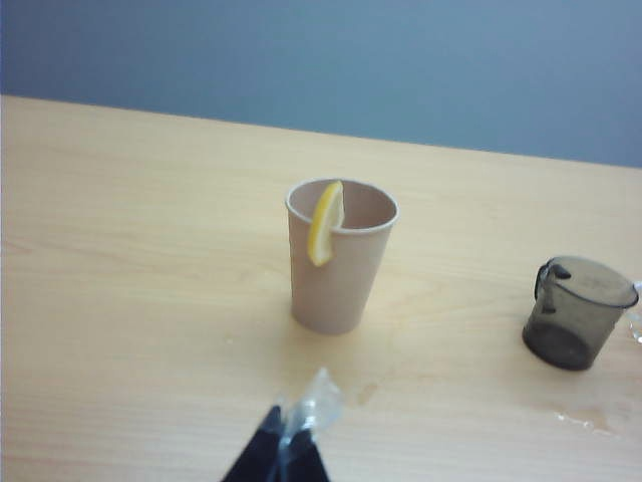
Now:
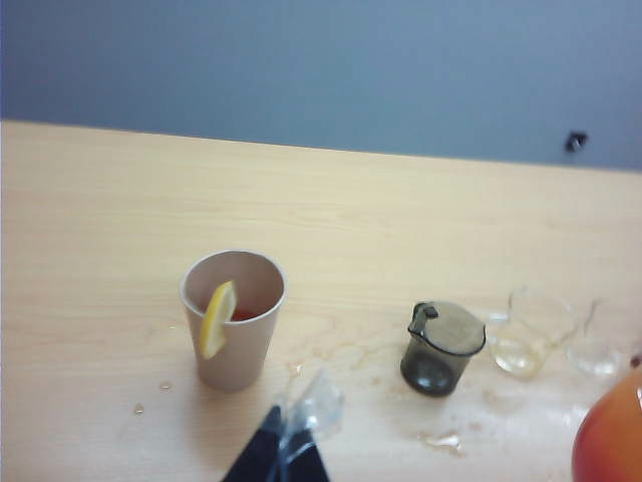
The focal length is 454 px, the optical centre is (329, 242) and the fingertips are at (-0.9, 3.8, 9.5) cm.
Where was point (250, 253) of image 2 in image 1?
[355, 182]
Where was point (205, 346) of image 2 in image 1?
[313, 252]
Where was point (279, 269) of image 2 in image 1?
[390, 197]
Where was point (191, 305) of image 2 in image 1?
[297, 211]
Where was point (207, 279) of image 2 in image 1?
[312, 199]
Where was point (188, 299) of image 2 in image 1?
[293, 207]
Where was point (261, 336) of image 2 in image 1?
[368, 265]
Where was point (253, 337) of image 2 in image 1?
[359, 264]
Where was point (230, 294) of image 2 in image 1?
[341, 198]
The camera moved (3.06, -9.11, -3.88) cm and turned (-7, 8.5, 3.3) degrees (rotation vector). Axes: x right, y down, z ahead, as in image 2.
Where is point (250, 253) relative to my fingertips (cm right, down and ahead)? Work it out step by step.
Same point in image 1: (355, 182)
Lens distortion: small
Corrected for the turn = (355, 182) rotated by (7, -8.5, -3.3) degrees = (282, 125)
Disparity in y = 125 - 253 = -128 px
Pixels from centre = 125 - 242 = -117 px
Depth = (focal length * move down - pixels from centre * move ahead) / disparity = (454 * (-9.11) - (-117) * (-3.88)) / (-128) = (-4135.94 - 453.96) / (-128) = -4589.9 / (-128) = 35.9 cm
Right of the camera = (x - centre x) * depth / focal length = (250 - 329) * 35.9 / 454 = -6.2 cm
Down from the camera = (y - centre y) * depth / focal length = (253 - 242) * 35.9 / 454 = 0.9 cm
From the fingertips = (right, down, depth) - fingertips = (-6.2, 0.9, 35.9) - (-0.9, 3.8, 9.5) = (-5.3, -2.9, 26.4) cm
Is that point where the fingertips would close? no
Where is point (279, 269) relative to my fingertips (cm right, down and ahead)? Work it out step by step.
Same point in image 1: (390, 197)
Lens distortion: small
Corrected for the turn = (390, 197) rotated by (7, -8.5, -3.3) degrees = (318, 139)
Disparity in y = 139 - 269 = -130 px
Pixels from centre = 139 - 242 = -103 px
Depth = (focal length * move down - pixels from centre * move ahead) / disparity = (454 * (-9.11) - (-103) * (-3.88)) / (-130) = (-4135.94 - 399.64) / (-130) = -4535.58 / (-130) = 34.9 cm
Right of the camera = (x - centre x) * depth / focal length = (279 - 329) * 34.9 / 454 = -3.8 cm
Down from the camera = (y - centre y) * depth / focal length = (269 - 242) * 34.9 / 454 = 2.1 cm
From the fingertips = (right, down, depth) - fingertips = (-3.8, 2.1, 34.9) - (-0.9, 3.8, 9.5) = (-2.9, -1.7, 25.4) cm
Is that point where the fingertips would close? no
